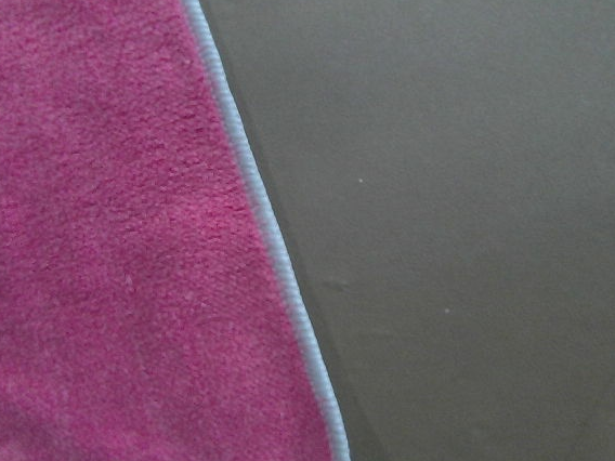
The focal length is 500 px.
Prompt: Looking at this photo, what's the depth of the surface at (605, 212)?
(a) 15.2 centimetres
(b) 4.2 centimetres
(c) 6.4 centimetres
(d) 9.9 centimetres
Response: a

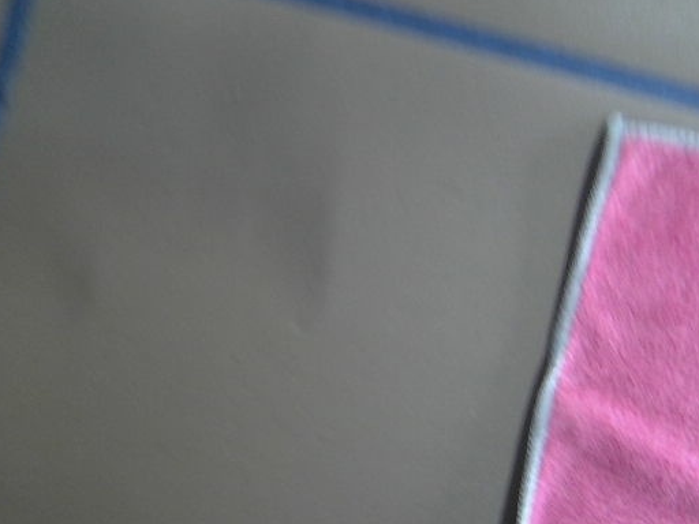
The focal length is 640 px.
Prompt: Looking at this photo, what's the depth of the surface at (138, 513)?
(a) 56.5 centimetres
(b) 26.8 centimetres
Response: b

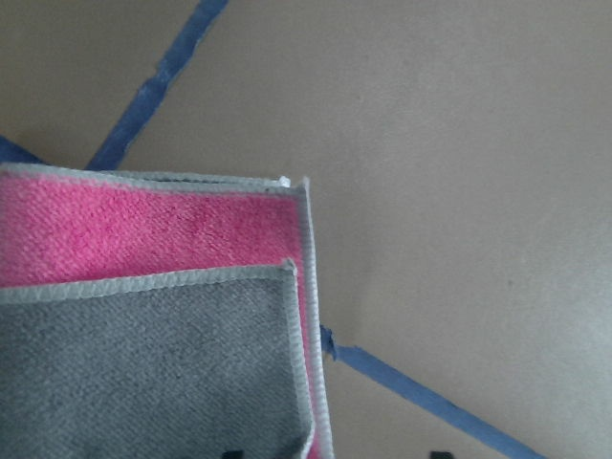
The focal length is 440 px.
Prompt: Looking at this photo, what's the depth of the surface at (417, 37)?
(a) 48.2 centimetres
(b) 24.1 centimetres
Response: b

